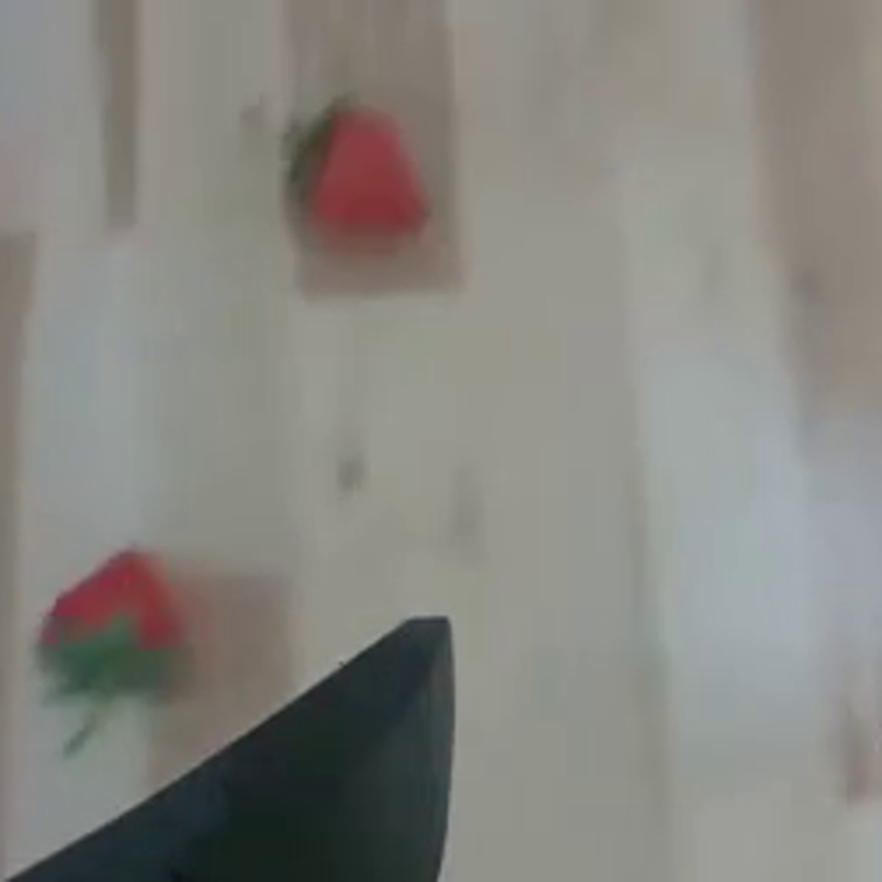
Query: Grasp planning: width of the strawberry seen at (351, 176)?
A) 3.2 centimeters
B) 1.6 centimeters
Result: A
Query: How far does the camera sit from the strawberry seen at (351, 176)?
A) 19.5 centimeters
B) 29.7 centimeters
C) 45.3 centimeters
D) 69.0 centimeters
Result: B
